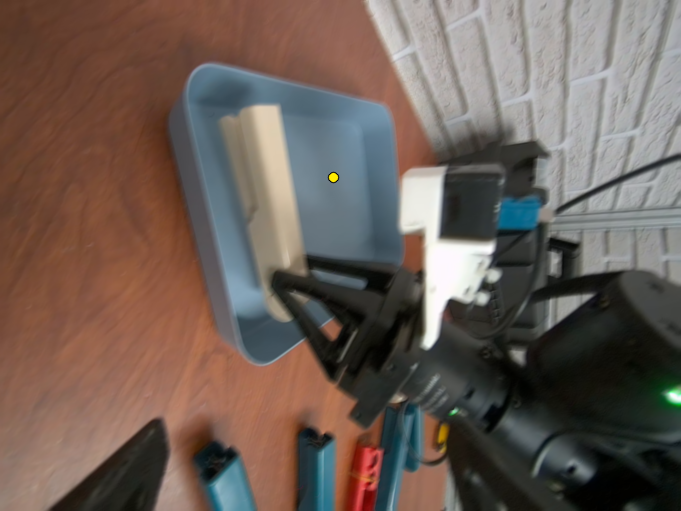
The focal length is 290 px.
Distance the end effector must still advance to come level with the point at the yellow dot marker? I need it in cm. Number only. 27.4
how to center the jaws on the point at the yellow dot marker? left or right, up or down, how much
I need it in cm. right by 2.5, up by 2.0
